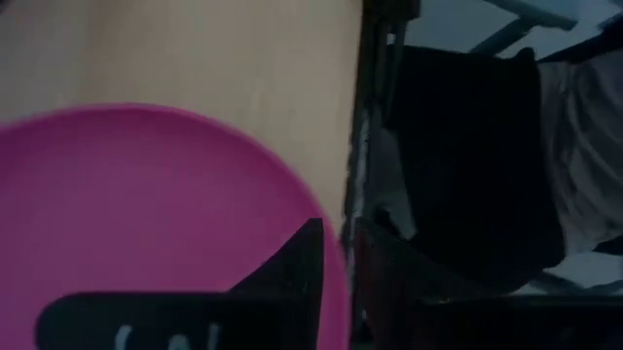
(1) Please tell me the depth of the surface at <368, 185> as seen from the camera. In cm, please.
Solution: 20.7
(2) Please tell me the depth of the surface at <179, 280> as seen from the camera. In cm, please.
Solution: 16.1
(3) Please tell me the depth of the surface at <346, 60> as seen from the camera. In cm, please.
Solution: 20.7
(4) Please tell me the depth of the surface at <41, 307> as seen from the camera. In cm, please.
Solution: 14.1
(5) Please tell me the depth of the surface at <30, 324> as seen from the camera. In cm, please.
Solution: 13.8
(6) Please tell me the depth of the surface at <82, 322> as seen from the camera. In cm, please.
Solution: 3.5
